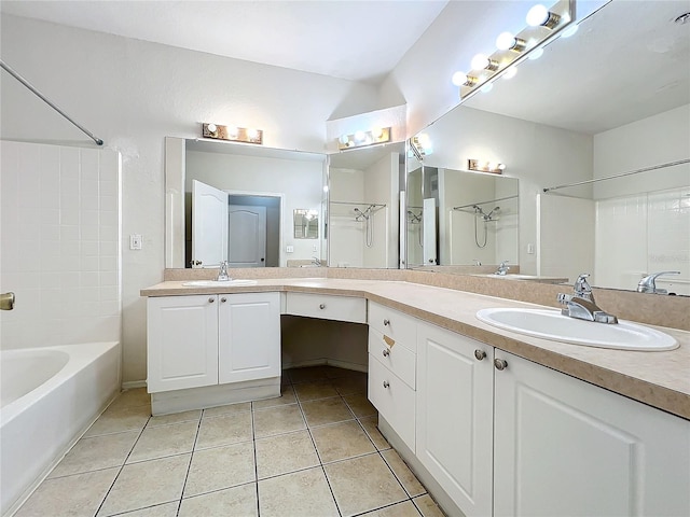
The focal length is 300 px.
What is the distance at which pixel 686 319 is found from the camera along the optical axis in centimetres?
86

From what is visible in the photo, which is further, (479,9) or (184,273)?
(184,273)

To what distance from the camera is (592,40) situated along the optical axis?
3.60ft

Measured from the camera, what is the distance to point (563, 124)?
123 centimetres

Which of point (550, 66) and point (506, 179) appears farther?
point (506, 179)

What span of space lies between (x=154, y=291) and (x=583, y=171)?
2208 mm

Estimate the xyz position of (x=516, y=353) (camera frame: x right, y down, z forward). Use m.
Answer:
(0.45, 0.25, 0.77)

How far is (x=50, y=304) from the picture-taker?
2.03 meters

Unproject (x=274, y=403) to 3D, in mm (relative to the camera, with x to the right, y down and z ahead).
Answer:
(-476, 978, 2010)

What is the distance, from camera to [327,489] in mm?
1262

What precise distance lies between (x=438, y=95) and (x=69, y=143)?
258cm

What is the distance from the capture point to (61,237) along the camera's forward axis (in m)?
2.04

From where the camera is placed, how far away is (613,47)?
3.42 ft

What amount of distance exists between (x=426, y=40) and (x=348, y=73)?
0.75 meters

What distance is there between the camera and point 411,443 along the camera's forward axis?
1.27m

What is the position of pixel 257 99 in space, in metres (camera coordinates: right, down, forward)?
(-0.73, -1.33, 2.49)

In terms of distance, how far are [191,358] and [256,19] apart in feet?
7.49

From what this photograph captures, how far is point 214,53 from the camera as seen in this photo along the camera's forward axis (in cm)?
236

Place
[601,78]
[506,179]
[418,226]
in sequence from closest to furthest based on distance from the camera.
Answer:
[601,78] → [506,179] → [418,226]

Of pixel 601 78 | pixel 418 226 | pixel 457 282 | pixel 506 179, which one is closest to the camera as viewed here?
pixel 601 78

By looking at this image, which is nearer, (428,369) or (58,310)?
(428,369)

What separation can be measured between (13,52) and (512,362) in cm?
339

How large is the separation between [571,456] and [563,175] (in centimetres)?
103
